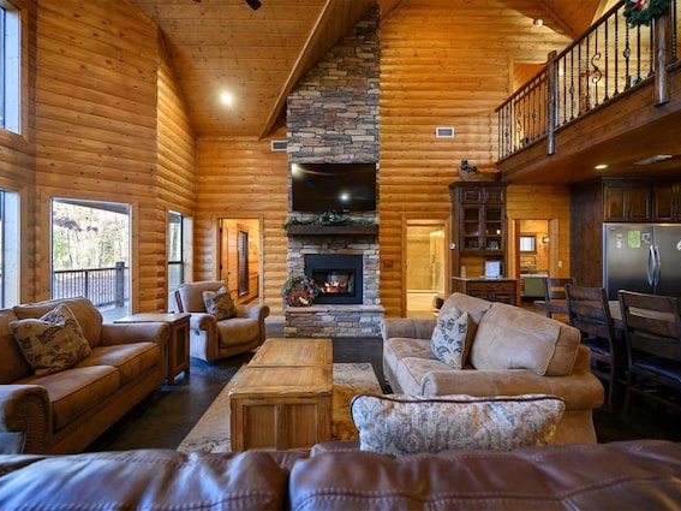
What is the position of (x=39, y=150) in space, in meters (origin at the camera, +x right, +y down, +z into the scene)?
(-3.78, -1.31, 4.17)

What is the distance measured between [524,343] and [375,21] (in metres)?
5.90

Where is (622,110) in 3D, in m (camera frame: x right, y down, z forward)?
(2.77, -1.42, 3.37)

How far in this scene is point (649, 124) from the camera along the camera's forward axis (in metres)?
3.15

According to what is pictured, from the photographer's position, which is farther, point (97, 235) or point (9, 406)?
point (97, 235)

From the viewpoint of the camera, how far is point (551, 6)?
653 cm

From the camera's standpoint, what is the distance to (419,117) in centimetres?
651

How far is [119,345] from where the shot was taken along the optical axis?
297 cm

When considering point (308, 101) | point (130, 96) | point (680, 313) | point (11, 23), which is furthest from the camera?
point (308, 101)

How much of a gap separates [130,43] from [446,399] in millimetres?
6133

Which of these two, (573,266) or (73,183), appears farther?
(573,266)

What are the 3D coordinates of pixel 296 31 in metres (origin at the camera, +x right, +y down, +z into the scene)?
(-0.66, -3.31, 5.00)

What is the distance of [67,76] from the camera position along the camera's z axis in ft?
14.3

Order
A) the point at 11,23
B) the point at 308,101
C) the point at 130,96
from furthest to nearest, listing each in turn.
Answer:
the point at 308,101
the point at 130,96
the point at 11,23

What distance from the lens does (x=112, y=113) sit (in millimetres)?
4719

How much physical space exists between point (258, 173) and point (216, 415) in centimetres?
506

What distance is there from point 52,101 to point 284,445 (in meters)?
5.08

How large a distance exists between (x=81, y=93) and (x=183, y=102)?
1750 millimetres

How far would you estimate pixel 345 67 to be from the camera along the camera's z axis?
19.0ft

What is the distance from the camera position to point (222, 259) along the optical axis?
22.5ft

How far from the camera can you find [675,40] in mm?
2837

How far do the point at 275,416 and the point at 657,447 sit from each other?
1.78 m

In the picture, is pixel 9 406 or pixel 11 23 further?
pixel 11 23
